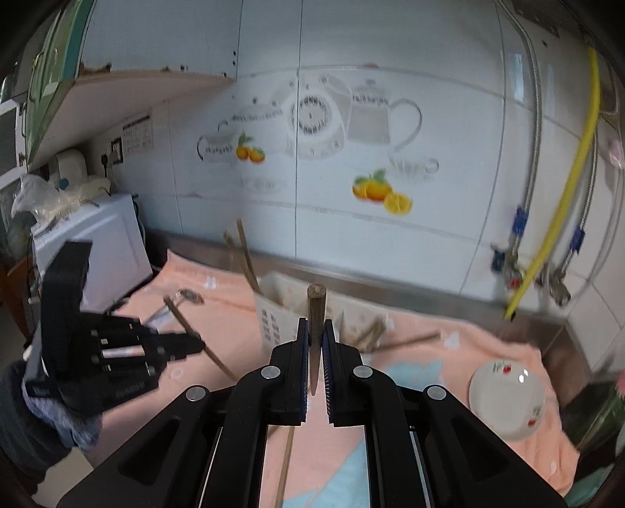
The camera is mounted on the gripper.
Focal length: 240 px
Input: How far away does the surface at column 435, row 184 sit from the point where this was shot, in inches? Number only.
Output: 12.6
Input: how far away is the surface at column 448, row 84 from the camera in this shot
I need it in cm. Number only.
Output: 23.1
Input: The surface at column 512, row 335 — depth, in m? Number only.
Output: 0.350
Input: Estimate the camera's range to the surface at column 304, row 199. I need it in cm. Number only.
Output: 41.2
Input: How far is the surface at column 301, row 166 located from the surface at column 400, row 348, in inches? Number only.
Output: 15.0
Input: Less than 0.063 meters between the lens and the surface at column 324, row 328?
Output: No
